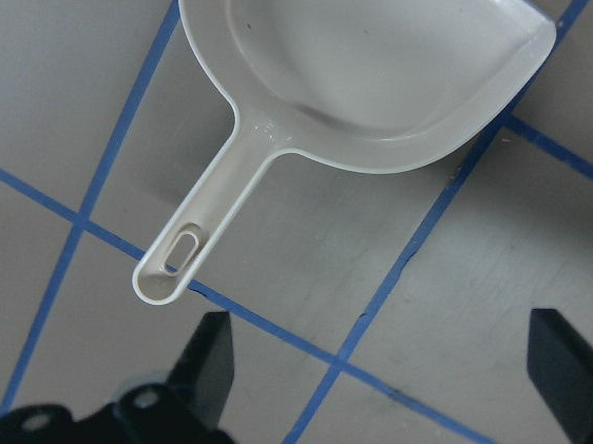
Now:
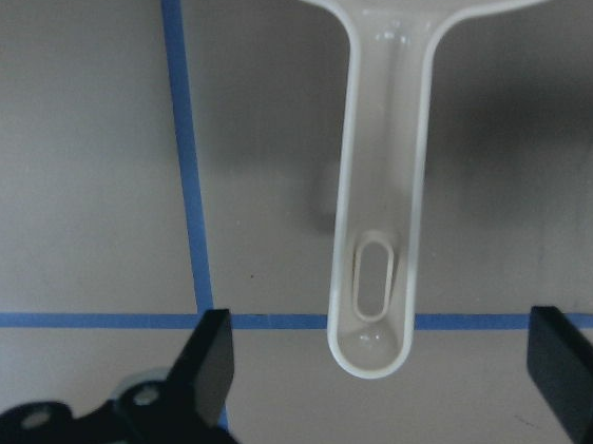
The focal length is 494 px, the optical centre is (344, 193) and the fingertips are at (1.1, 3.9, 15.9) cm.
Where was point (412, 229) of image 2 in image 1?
[211, 238]
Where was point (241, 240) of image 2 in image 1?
[132, 186]
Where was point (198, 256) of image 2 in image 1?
[98, 179]
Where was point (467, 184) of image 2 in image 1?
[285, 233]
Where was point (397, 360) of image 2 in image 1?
[165, 299]
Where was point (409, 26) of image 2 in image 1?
[278, 132]
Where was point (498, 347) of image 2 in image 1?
[257, 339]
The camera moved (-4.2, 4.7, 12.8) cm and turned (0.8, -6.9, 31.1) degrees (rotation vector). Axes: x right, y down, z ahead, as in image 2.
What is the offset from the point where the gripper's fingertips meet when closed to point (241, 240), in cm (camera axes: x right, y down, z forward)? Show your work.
Match in image 1: (132, 186)
Lens distortion: small
Without the rotation = (132, 186) rotated by (-0.8, 6.9, -31.1) degrees = (224, 284)
Disparity in y = 284 - 240 = 44 px
Pixels from centre = 284 - 193 = 91 px
Depth = (focal length * move down - pixels from centre * move ahead) / disparity = (494 * 4.7 - 91 * 12.8) / 44 = (2321.8 - 1164.8) / 44 = 1157 / 44 = 26.3 cm
Right of the camera = (x - centre x) * depth / focal length = (241 - 344) * 26.3 / 494 = -5.5 cm
Down from the camera = (y - centre y) * depth / focal length = (240 - 193) * 26.3 / 494 = 2.5 cm
From the fingertips = (right, down, depth) - fingertips = (-5.5, 2.5, 26.3) - (1.1, 3.9, 15.9) = (-6.6, -1.4, 10.4) cm
If I closed now, would that point be between the fingertips? no
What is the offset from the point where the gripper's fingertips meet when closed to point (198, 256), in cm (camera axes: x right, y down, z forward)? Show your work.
Match in image 1: (98, 179)
Lens distortion: small
Without the rotation = (98, 179) rotated by (-0.8, 6.9, -31.1) degrees = (194, 294)
Disparity in y = 294 - 256 = 38 px
Pixels from centre = 294 - 193 = 101 px
Depth = (focal length * move down - pixels from centre * move ahead) / disparity = (494 * 4.7 - 101 * 12.8) / 38 = (2321.8 - 1292.8) / 38 = 1029 / 38 = 27.1 cm
Right of the camera = (x - centre x) * depth / focal length = (198 - 344) * 27.1 / 494 = -8.0 cm
Down from the camera = (y - centre y) * depth / focal length = (256 - 193) * 27.1 / 494 = 3.5 cm
From the fingertips = (right, down, depth) - fingertips = (-8.0, 3.5, 27.1) - (1.1, 3.9, 15.9) = (-9.1, -0.4, 11.2) cm
If I closed now, would that point be between the fingertips? no
